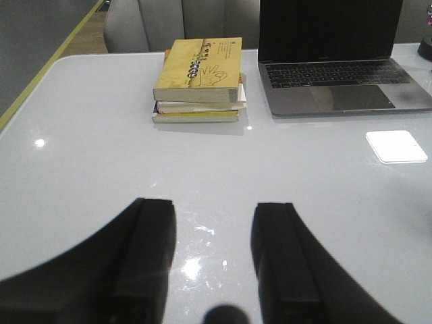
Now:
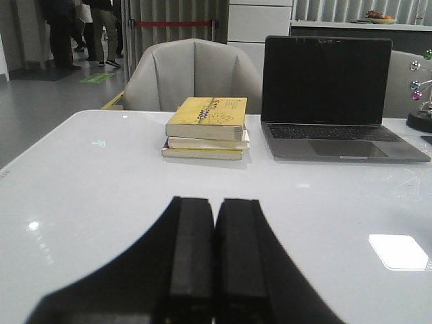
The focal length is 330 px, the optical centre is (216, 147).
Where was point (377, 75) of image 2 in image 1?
[391, 0]
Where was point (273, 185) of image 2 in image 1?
[271, 156]
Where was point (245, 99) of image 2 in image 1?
[240, 40]
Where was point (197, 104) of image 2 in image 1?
[186, 51]
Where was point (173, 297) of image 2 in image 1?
on the gripper
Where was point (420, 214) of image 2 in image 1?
[422, 185]
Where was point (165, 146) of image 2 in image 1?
[155, 110]
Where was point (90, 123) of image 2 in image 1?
[72, 76]
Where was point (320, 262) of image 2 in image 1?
hidden
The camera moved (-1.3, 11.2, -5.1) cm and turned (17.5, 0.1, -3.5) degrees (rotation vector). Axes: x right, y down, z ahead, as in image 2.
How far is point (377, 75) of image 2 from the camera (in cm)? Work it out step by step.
In image 1: (391, 0)
Lens distortion: small
Corrected for the turn = (391, 0) rotated by (-17.5, -0.1, 3.5) degrees = (382, 119)
Disparity in y = 119 - 75 = 44 px
Pixels from centre = 119 - 147 = -28 px
Depth = (focal length * move down - pixels from centre * move ahead) / disparity = (330 * 11.2 - (-28) * (-5.1)) / 44 = (3696 - 142.8) / 44 = 3553.2 / 44 = 80.8 cm
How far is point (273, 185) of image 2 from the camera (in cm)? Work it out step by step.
In image 1: (271, 156)
Lens distortion: small
Corrected for the turn = (271, 156) rotated by (-17.5, -0.1, 3.5) degrees = (270, 265)
Disparity in y = 265 - 185 = 80 px
Pixels from centre = 265 - 147 = 118 px
Depth = (focal length * move down - pixels from centre * move ahead) / disparity = (330 * 11.2 - 118 * (-5.1)) / 80 = (3696 - (-601.8)) / 80 = 4297.8 / 80 = 53.7 cm
